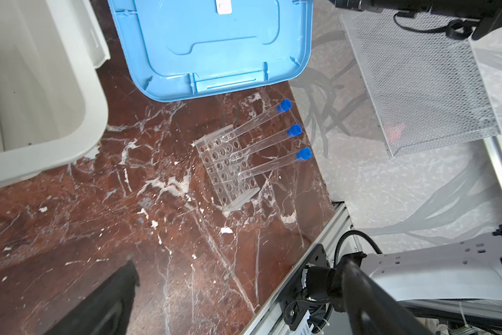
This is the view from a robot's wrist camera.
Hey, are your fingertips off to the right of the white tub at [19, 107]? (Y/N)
Y
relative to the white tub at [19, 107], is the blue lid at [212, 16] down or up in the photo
up
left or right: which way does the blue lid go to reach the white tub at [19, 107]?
left
